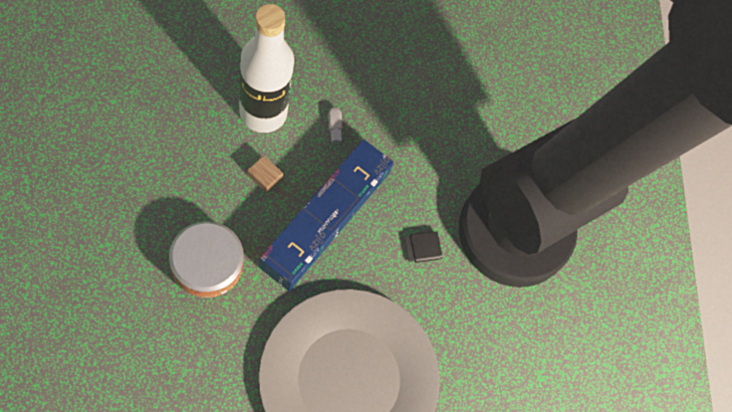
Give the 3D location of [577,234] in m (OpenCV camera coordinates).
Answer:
(0.260, 0.035, 1.248)

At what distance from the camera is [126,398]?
3.752 feet

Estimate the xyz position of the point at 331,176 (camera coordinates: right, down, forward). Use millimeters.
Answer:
(-42, -35, 1224)

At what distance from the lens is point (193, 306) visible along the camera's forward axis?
3.902ft

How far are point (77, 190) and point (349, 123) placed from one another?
34.4cm

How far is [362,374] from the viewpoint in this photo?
3.880ft

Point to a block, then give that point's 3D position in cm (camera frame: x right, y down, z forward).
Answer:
(265, 174), at (-12.2, -3.8, 123.7)

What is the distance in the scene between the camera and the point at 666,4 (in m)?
2.541

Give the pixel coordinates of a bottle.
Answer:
(266,73)

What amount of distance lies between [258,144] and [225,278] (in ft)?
0.623

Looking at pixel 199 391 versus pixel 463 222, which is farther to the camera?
pixel 463 222

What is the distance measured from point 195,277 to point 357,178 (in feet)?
0.740

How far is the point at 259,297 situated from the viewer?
120.3 cm

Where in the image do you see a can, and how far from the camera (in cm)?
[206,259], 117.4 cm

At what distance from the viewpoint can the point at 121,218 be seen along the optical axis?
121.4 cm

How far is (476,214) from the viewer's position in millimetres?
1237

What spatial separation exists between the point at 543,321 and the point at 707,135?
1.541ft

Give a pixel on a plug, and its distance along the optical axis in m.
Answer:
(423,247), 1.240 m

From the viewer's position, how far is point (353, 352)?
119.0 centimetres
